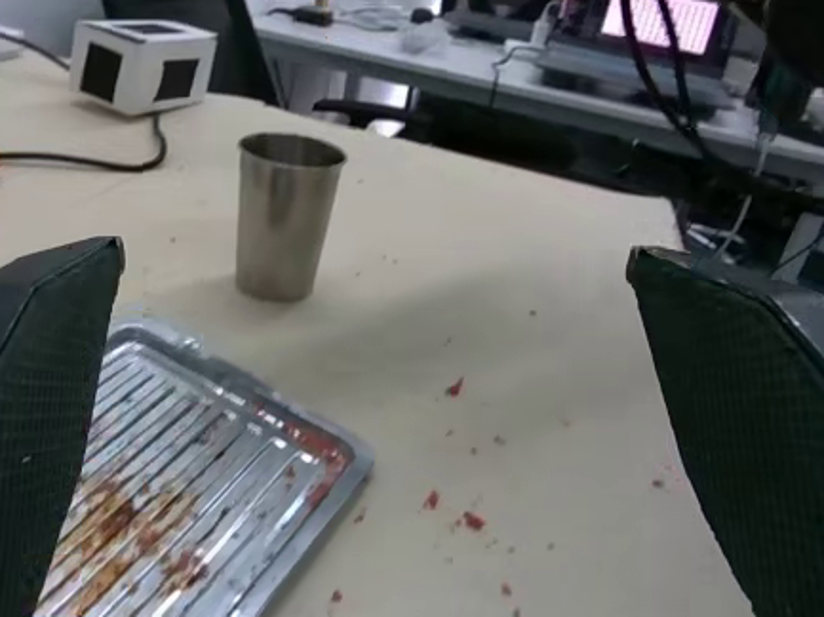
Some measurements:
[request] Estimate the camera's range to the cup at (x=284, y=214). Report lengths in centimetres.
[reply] 41.0
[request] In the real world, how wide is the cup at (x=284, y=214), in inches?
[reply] 2.0
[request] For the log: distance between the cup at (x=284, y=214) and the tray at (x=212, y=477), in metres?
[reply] 0.161
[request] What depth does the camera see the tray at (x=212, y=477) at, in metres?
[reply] 0.288
